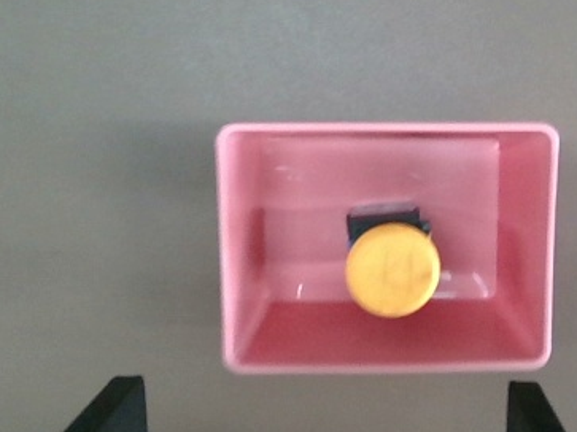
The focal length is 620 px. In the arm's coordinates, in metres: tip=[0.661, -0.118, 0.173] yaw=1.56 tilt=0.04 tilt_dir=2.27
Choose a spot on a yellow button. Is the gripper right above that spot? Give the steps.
Yellow button: pixel (391, 272)
Where the gripper would land: (340, 253)
Gap right in the image ≈ 0.023 m
Gap up in the image ≈ 0.009 m (as if seen from straight overhead; perspective puts the point's pixel below the landing spot)
Image right, in the arm's axes = (cos(yaw), sin(yaw)) = (cos(1.56), sin(1.56)) = (0.011, 1.000)
Image up, in the arm's axes = (-sin(yaw), cos(yaw)) = (-1.000, 0.011)
Move = gap right * image right + gap up * image up = 0.023 * (0.011, 1.000) + 0.009 * (-1.000, 0.011) = (-0.009, 0.023) m
New position = tip + move = (0.661, -0.118) + (-0.009, 0.023) = (0.652, -0.095) m
Length of the move = sqrt((-0.009)^2 + 0.023^2) = 0.025 m
Lined up (within 0.02 m)? 0.025 >= 0.02, so no
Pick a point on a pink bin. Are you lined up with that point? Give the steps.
Pink bin: pixel (480, 178)
Where the gripper would land: (340, 253)
Gap right in the image ≈ 0.077 m
Gap up in the image ≈ 0.040 m
Image right, in the arm's axes = (cos(yaw), sin(yaw)) = (cos(1.56), sin(1.56)) = (0.011, 1.000)
Image up, in the arm's axes = (-sin(yaw), cos(yaw)) = (-1.000, 0.011)
Move = gap right * image right + gap up * image up = 0.077 * (0.011, 1.000) + 0.040 * (-1.000, 0.011) = (-0.039, 0.077) m
New position = tip + move = (0.661, -0.118) + (-0.039, 0.077) = (0.622, -0.041) m
Length of the move = sqrt((-0.039)^2 + 0.077^2) = 0.086 m
Lined up (within 0.02 m)? 0.086 >= 0.02, so no
